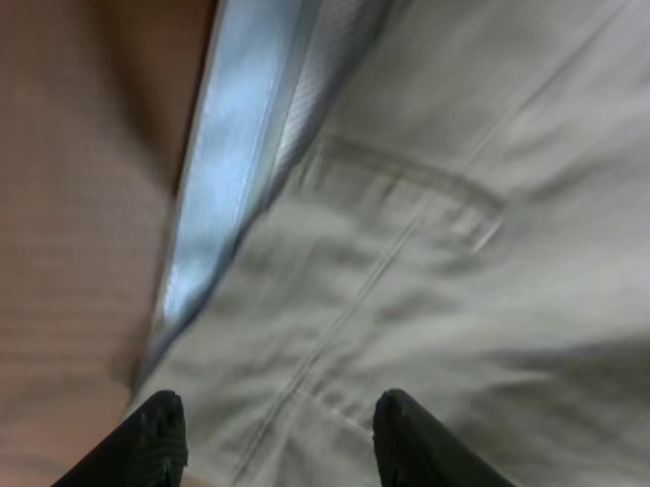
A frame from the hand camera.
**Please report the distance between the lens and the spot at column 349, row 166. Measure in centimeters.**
Approximately 11.8 centimeters.

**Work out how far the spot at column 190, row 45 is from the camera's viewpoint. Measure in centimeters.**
Approximately 10.0 centimeters.

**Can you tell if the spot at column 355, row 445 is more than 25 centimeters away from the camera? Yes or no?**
No.

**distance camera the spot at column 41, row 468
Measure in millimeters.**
Approximately 164 millimeters.

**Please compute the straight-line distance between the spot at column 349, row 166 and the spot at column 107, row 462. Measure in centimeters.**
Approximately 8.1 centimeters.

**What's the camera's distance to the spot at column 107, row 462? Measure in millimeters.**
Approximately 62 millimeters.

